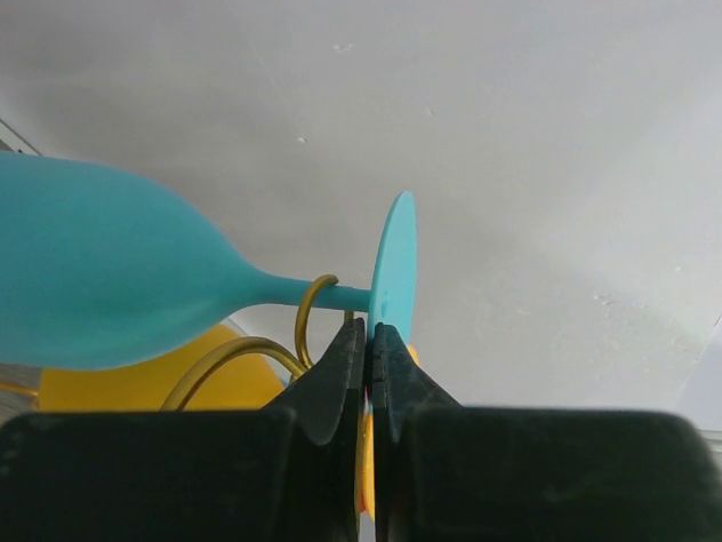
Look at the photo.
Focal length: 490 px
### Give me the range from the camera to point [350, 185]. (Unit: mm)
423 millimeters

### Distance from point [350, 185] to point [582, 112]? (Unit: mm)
189 millimeters

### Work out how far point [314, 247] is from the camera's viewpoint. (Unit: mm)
511 millimeters

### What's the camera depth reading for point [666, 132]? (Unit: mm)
325 millimeters

